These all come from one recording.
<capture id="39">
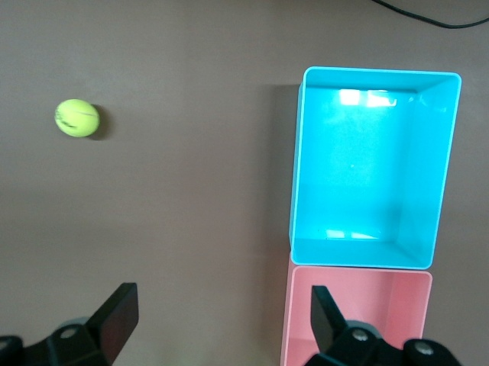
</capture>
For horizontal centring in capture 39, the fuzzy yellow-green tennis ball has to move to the right.
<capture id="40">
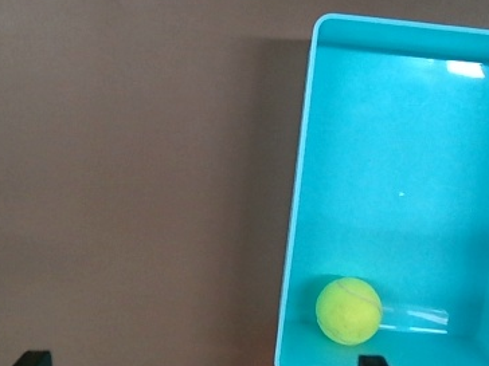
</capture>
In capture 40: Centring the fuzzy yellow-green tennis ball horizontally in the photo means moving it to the left.
